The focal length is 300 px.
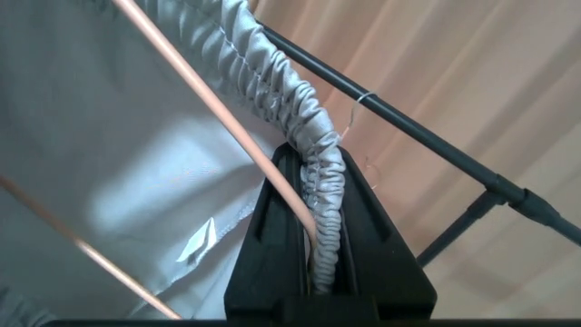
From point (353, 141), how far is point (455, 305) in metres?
0.600

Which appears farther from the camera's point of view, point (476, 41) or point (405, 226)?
point (405, 226)

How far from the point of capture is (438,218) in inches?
31.82

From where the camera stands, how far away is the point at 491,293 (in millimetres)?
833

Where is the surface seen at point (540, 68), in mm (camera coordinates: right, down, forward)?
(516, -197, 597)

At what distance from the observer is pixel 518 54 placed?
602mm

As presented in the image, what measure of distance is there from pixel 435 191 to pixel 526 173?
20.5cm

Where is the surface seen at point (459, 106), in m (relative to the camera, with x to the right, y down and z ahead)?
(0.397, -0.134, 0.681)

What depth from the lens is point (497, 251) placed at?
788mm

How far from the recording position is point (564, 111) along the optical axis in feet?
2.025

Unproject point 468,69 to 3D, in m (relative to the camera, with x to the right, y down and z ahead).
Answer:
(0.394, -0.209, 0.641)

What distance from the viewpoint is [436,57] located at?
2.144 ft

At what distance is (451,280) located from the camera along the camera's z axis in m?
0.861

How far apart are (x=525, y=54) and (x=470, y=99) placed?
12.7cm

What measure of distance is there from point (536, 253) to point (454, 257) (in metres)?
0.193

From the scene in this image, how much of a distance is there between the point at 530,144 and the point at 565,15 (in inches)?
10.42

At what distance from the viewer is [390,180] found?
80.8cm

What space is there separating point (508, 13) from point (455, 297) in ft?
2.516

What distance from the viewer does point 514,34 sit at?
0.590 meters
